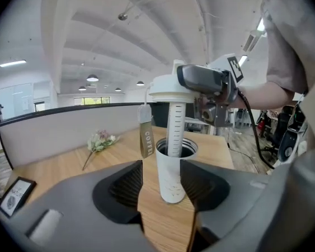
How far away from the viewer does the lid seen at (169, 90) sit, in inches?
It's about 4.3 inches away.
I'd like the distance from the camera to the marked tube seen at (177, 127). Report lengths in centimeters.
I'd say 13.2 centimeters.
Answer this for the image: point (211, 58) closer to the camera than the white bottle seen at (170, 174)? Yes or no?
no
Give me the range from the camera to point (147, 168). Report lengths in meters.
Maybe 0.337 meters.
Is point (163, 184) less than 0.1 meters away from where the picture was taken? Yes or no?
no
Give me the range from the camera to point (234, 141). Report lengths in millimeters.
I'd estimate 1980 millimeters.
